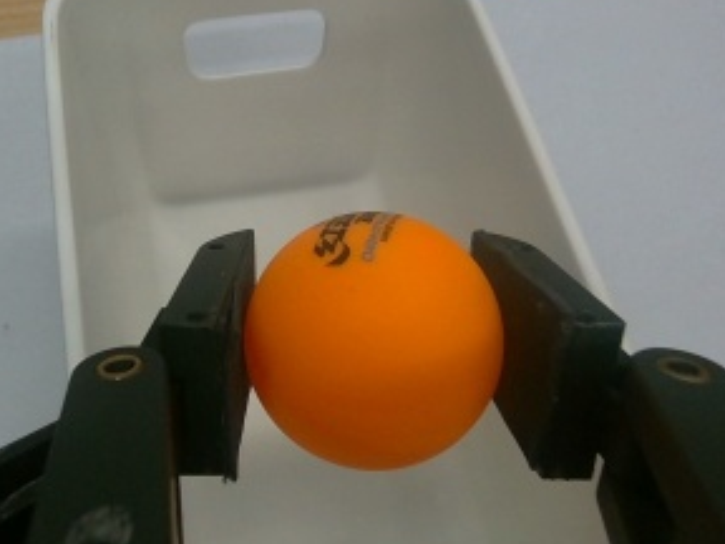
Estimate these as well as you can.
In terms of distance to the camera, between the white bin located at (152, 157) and the orange ball located at (373, 341) the larger belongs to the white bin.
The distance of the spot at (376, 386) from the white bin located at (152, 157) is about 13.9 centimeters.
From the lens, the spot at (580, 112) is about 25.4 centimeters away.
The depth of the spot at (185, 11) is 14.1 centimeters.
From the camera's viewpoint, the closer of the spot at (383, 180) and the spot at (477, 313) is the spot at (477, 313).
